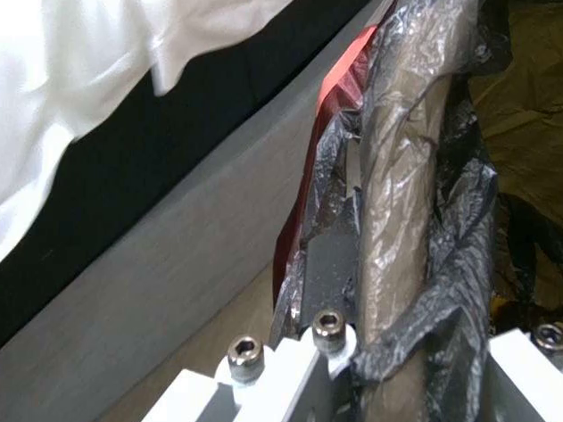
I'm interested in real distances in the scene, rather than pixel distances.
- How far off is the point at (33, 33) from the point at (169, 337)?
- ~16.0 inches.
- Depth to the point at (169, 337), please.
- ~25.4 inches.
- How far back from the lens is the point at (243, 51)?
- ~22.1 inches.
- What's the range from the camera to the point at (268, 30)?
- ~22.6 inches.
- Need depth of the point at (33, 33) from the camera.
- ~11.8 inches.
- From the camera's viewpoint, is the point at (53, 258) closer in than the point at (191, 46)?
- Nope.
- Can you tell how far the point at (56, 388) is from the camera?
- ~22.4 inches.
